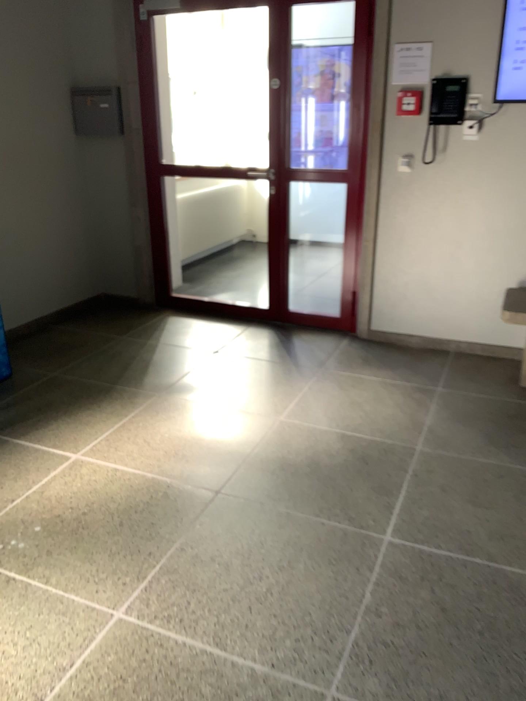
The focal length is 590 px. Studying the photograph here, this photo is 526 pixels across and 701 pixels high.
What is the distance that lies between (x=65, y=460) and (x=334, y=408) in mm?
1352

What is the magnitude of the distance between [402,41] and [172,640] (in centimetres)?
327

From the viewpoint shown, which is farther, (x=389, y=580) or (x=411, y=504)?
(x=411, y=504)

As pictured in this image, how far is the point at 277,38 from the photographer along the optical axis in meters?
3.72

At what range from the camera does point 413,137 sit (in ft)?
11.5

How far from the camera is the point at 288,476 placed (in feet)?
8.28

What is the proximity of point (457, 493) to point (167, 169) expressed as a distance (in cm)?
315

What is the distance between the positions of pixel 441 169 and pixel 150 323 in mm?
2255

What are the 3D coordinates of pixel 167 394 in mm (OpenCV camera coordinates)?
(-532, 252, 3236)

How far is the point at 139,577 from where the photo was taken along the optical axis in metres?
1.98

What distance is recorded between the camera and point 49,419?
3.00 metres

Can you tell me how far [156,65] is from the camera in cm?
412

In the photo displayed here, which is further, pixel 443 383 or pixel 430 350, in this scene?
pixel 430 350

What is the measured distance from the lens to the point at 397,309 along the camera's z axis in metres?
3.92

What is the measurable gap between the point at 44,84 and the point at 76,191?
0.76 metres

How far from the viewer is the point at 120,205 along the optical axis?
456cm

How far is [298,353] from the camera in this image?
380 centimetres

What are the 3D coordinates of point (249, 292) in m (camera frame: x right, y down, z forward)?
(-0.12, -0.45, 4.74)

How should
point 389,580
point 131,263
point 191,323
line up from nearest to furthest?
point 389,580, point 191,323, point 131,263

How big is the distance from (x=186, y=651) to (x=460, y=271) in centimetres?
279

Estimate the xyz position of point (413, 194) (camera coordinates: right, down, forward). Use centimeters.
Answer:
(92, -95, 363)

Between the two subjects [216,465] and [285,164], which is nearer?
[216,465]

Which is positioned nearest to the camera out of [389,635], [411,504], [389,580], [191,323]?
[389,635]
